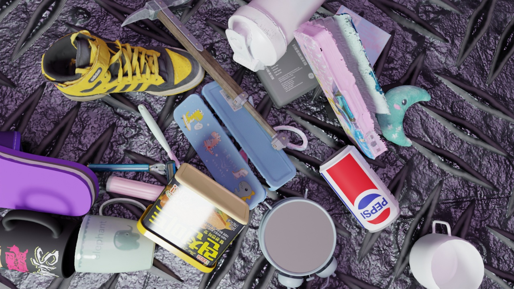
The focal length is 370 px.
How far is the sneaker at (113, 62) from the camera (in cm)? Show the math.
Opposite edges: (41, 68), (203, 68)
True size across the view ≈ 24.9 cm
Apparent size = 203 - 41 = 162 px
Depth = focal length * true size / apparent size = 370 * 24.9 / 162 = 56.9 cm
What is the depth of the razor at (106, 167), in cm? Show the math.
Opposite edges: (91, 170), (176, 167)
True size across the view ≈ 13.6 cm
Apparent size = sqrt((176 - 91)^2 + (170 - 167)^2) = 85 px
Depth = focal length * true size / apparent size = 370 * 13.6 / 85 = 59.2 cm
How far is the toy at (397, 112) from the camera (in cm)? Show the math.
Opposite edges: (413, 85), (390, 141)
True size across the view ≈ 10.3 cm
Apparent size = sqrt((413 - 390)^2 + (141 - 85)^2) = 61 px
Depth = focal length * true size / apparent size = 370 * 10.3 / 61 = 62.5 cm
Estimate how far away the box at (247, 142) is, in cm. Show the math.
Opposite edges: (192, 94), (277, 189)
True size across the view ≈ 20.5 cm
Apparent size = sqrt((277 - 192)^2 + (189 - 94)^2) = 127 px
Depth = focal length * true size / apparent size = 370 * 20.5 / 127 = 59.7 cm
